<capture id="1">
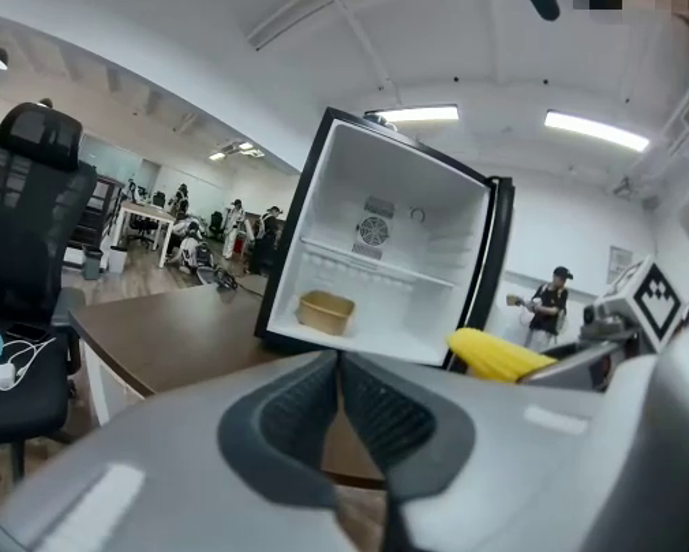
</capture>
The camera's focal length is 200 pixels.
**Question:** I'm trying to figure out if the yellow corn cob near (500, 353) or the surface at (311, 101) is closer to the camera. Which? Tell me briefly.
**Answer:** That would be the yellow corn cob near (500, 353).

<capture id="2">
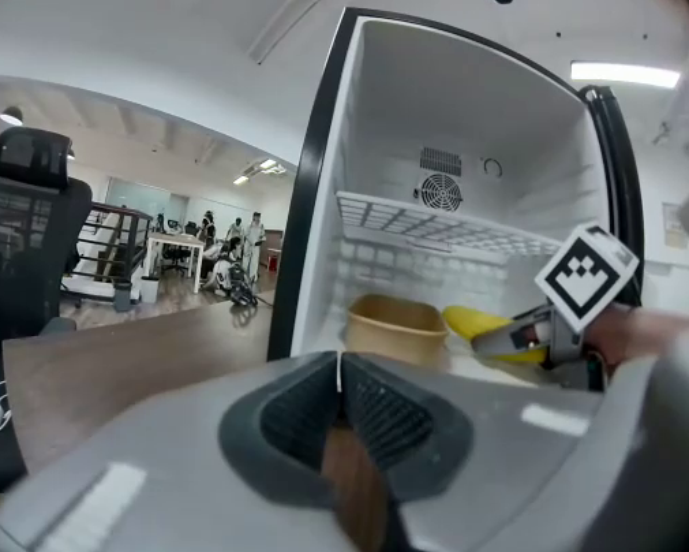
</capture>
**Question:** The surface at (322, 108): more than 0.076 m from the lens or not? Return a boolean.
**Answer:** true

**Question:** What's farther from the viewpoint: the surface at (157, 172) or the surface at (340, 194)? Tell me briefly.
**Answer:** I'd go with the surface at (157, 172).

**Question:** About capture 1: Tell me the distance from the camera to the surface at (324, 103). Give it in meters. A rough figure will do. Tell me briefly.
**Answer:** Looks like 2.8 m.

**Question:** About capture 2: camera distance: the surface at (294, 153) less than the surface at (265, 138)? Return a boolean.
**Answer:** false

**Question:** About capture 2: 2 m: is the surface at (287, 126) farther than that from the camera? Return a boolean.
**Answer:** true

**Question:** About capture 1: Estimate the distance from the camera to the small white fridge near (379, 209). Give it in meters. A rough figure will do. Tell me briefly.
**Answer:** It's roughly 0.6 m from the lens.

